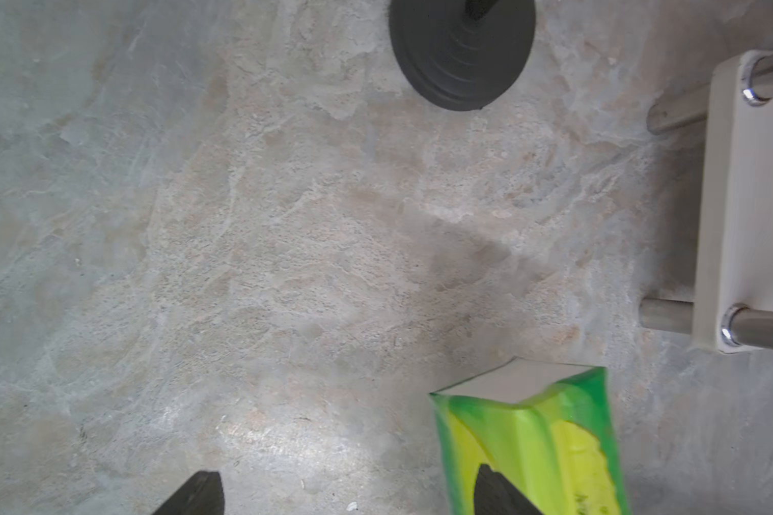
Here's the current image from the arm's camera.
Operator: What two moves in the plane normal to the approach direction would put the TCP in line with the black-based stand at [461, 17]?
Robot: right by 7.8 cm and up by 14.1 cm
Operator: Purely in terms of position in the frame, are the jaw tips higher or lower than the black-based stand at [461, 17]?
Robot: lower
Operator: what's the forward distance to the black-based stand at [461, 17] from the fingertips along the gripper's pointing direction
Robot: 23.5 cm
